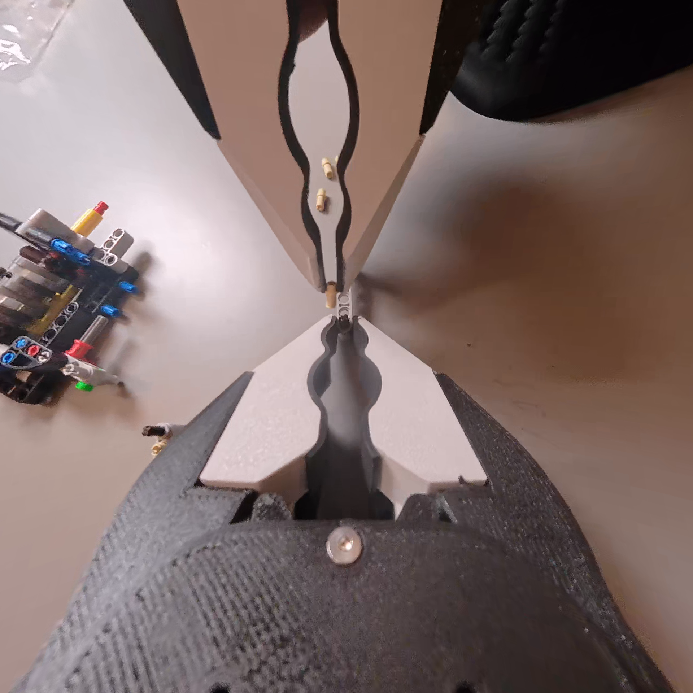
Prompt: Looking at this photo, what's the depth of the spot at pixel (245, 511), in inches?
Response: 2.4 in.

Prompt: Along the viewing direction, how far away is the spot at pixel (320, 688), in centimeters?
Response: Estimated at 3.7 cm.

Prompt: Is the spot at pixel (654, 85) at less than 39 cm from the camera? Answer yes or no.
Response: yes

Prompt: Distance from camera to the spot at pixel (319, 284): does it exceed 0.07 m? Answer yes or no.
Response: yes

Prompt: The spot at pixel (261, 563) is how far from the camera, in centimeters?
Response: Maybe 4.8 cm.

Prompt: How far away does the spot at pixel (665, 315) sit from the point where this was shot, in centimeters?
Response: I'd estimate 14.5 cm.

